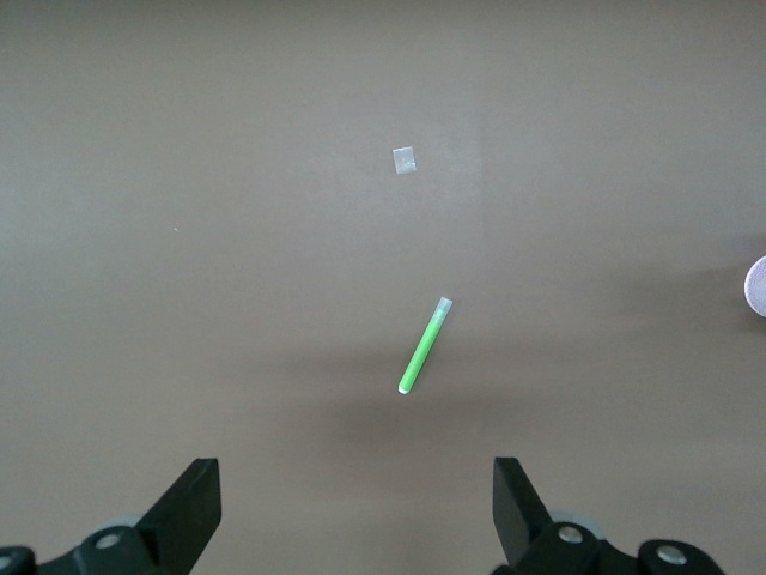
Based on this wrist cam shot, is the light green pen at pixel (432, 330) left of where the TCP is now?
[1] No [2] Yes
[1]
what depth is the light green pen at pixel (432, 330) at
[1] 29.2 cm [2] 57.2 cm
[2]
